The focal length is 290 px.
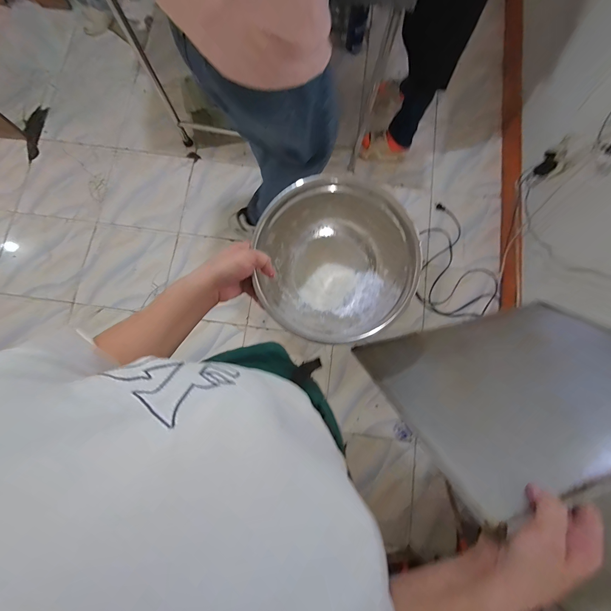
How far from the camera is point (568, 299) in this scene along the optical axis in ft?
3.223

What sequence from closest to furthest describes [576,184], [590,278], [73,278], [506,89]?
[590,278], [576,184], [73,278], [506,89]

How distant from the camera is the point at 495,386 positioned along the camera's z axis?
44.9cm

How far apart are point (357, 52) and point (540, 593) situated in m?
2.018

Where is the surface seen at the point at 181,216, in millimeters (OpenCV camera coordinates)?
(-619, -442, 1461)

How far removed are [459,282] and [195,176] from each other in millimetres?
1397

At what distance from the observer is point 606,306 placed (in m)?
0.865

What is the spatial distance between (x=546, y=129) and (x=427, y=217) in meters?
0.541

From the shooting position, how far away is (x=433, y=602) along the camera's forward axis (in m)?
0.294

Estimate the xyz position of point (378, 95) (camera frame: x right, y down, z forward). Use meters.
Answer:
(0.359, -1.027, 1.442)

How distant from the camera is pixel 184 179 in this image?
1.481 metres

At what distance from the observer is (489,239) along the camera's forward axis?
1424 millimetres

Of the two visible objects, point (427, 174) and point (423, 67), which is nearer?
point (423, 67)

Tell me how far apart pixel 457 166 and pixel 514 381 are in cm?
141.1

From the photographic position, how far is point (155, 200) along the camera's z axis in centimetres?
147.9

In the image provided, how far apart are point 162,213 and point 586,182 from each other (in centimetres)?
174.2

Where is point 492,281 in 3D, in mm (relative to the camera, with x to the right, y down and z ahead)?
(887, -111, 1394)

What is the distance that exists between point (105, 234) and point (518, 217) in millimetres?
1950

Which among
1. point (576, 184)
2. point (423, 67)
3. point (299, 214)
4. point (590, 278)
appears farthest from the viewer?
point (423, 67)

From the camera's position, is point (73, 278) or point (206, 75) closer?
point (206, 75)

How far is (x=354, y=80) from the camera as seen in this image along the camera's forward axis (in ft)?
4.711

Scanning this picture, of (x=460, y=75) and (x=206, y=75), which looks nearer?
(x=206, y=75)

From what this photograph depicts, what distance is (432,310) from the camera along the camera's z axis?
1376 millimetres
